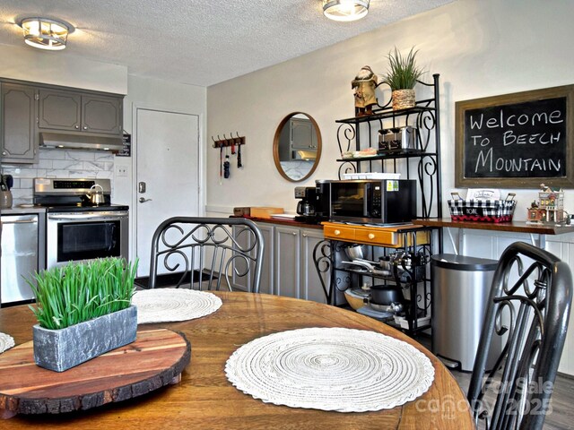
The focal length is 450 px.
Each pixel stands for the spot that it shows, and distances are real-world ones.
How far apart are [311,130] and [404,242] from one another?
1735 millimetres

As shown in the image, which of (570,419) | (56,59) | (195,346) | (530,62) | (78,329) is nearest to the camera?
(78,329)

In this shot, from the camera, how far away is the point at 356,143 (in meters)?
3.79

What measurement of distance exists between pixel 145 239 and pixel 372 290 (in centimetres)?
315

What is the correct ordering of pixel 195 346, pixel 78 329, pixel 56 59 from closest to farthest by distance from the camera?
pixel 78 329, pixel 195 346, pixel 56 59

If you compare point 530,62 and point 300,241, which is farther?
point 300,241

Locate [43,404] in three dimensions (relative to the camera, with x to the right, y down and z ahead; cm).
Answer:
(-36, 28, 66)

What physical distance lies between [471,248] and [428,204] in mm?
463

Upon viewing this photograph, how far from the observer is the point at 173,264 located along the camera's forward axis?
571cm

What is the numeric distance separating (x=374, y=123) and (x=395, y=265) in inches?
53.2

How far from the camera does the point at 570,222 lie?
2514 millimetres

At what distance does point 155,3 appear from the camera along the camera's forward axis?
10.5 feet

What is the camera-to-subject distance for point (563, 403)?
2.29 m

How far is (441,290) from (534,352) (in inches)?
83.1

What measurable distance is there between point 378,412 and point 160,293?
3.10 feet

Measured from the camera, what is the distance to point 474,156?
3.01 metres

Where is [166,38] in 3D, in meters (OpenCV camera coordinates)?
(-1.05, -1.54, 3.97)

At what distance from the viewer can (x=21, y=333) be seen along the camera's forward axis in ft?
3.56

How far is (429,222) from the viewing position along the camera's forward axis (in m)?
2.81

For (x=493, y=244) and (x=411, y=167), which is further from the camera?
(x=411, y=167)

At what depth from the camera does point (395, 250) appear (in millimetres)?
3600

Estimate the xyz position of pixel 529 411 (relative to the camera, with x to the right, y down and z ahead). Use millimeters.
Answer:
(325, 264, 608)

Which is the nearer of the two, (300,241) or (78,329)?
(78,329)
